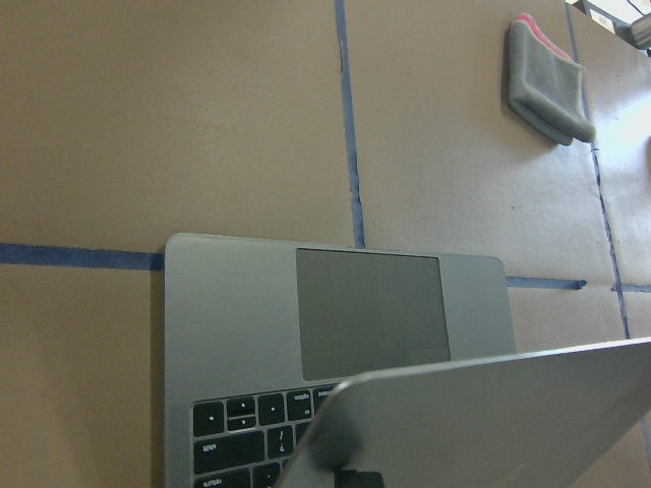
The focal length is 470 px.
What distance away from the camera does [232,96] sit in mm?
314

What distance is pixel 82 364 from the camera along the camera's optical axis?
0.233m

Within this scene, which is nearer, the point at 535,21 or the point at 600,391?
the point at 600,391

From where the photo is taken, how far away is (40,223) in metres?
0.235

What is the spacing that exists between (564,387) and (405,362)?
0.520 feet

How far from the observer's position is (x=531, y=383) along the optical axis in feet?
0.569

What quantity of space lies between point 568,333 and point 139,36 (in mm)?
464

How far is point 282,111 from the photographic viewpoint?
0.335 m

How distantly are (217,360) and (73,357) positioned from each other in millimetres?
71

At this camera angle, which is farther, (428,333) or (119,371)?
(428,333)

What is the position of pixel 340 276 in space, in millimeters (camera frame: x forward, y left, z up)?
(324, -10, -20)

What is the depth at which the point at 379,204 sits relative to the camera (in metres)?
0.370

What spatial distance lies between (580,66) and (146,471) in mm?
633

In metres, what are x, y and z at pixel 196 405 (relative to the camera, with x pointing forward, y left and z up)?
(0.252, 0.069, -0.084)

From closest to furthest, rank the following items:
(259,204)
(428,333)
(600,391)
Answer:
(600,391) → (259,204) → (428,333)

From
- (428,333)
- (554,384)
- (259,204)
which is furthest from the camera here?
(428,333)

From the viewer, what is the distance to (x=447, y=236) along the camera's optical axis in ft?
1.336

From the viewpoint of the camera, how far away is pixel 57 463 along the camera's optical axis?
218mm

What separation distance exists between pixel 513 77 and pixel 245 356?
1.361 ft

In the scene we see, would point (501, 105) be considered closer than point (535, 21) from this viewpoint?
Yes

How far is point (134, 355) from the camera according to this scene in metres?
0.247

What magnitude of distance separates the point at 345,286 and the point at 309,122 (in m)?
0.123

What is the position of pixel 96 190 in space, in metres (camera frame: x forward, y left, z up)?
(0.253, 0.123, 0.030)
